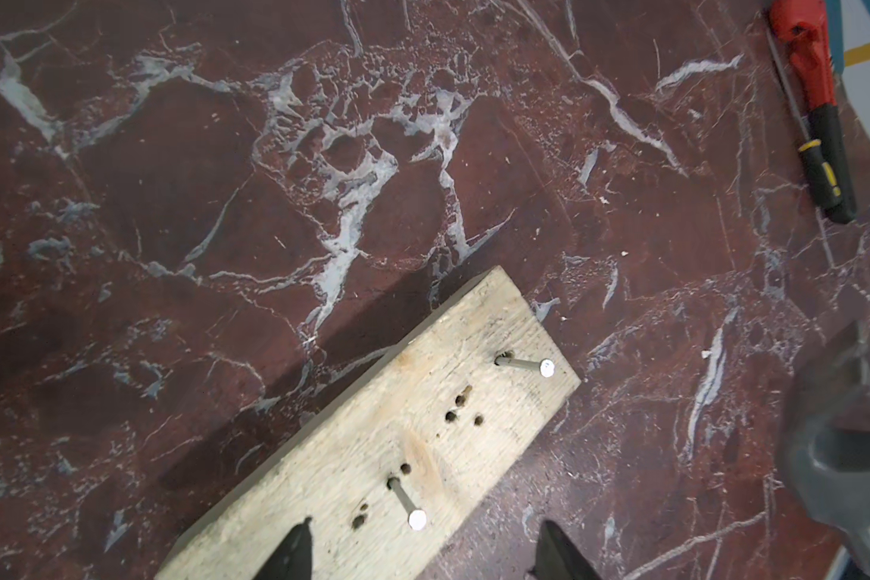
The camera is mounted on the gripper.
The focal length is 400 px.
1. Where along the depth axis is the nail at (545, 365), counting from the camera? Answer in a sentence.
The nail at (545, 365) appears at a camera distance of 194 millimeters.
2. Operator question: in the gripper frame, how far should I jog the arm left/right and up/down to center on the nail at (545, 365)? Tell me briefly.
Move 59 millimeters right and 22 millimeters down.
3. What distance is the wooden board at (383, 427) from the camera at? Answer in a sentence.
From the viewpoint of this photo, the wooden board at (383, 427) is 188 millimeters away.
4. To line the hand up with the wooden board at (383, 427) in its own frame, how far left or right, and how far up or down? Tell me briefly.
You'd move 19 millimeters left and 43 millimeters down.
